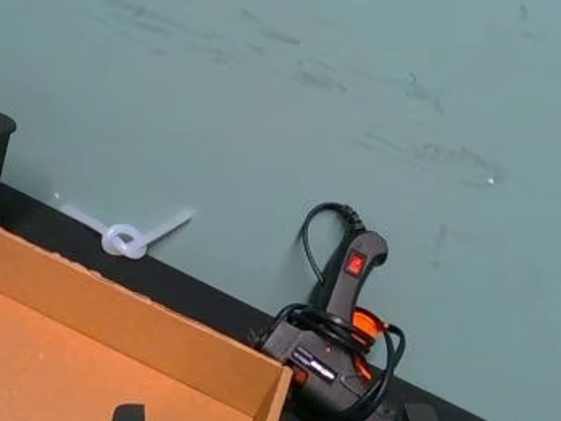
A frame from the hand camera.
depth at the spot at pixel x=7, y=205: 439 millimetres
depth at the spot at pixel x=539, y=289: 395 millimetres
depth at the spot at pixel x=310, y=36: 375 millimetres
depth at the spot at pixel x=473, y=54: 360 millimetres
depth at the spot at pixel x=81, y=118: 429 millimetres
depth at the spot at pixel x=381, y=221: 401 millimetres
